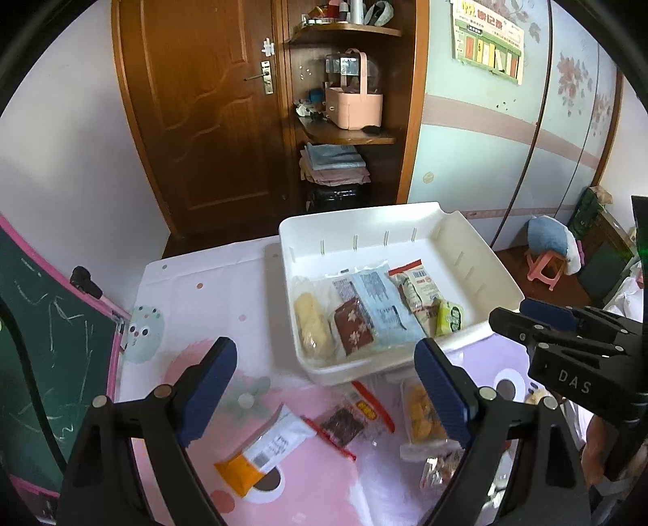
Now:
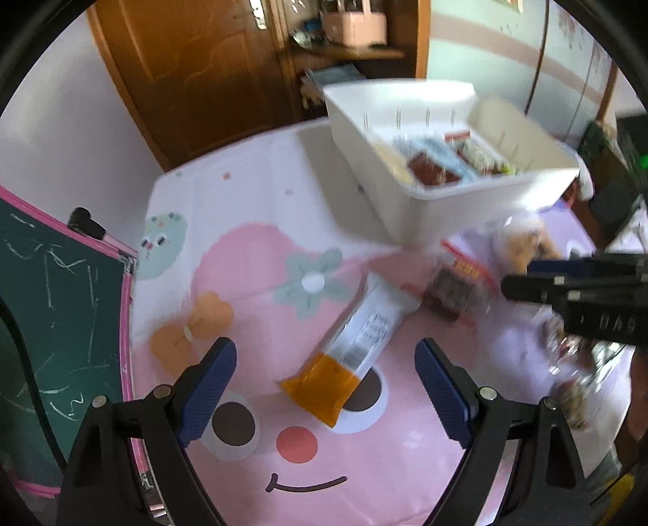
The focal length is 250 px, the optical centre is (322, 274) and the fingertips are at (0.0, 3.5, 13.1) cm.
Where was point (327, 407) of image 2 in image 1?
[240, 485]
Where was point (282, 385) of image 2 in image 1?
[215, 465]
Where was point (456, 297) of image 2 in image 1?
[343, 434]
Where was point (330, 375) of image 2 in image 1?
[243, 467]
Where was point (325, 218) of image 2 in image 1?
[264, 349]
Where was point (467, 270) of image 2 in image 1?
[366, 410]
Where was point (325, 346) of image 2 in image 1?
[243, 448]
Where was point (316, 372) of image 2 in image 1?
[235, 463]
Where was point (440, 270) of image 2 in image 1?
[342, 408]
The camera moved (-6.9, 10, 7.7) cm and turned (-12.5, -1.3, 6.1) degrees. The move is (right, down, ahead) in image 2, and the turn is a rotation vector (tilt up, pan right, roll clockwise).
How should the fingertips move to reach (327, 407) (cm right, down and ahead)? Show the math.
Same point in image 1: (240, 485)
Lens distortion: too large to triangulate
Depth ≈ 16.8 cm
Right of the camera ≈ 0.4 cm
Down from the camera ≈ 9.9 cm
Offset = (right, down, depth) - fingertips = (0.4, 9.9, 16.8) - (0.0, 3.5, 13.1) = (0.4, 6.4, 3.7) cm
Between the fingers? no
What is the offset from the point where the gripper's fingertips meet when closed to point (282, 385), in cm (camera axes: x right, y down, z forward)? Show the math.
Same point in image 1: (215, 465)
Lens distortion: too large to triangulate
Depth ≈ 18.2 cm
Right of the camera ≈ -3.2 cm
Down from the camera ≈ 8.7 cm
Offset = (right, down, depth) - fingertips = (-3.2, 8.7, 18.2) - (0.0, 3.5, 13.1) = (-3.2, 5.2, 5.1) cm
Between the fingers? no
